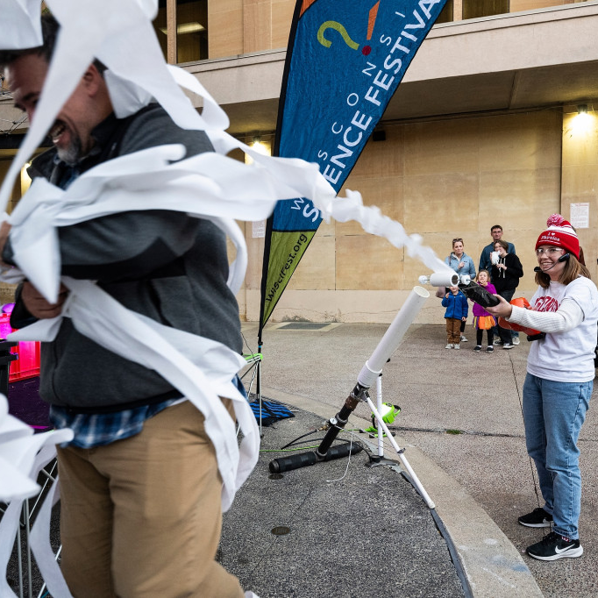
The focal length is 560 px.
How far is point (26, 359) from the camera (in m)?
4.133
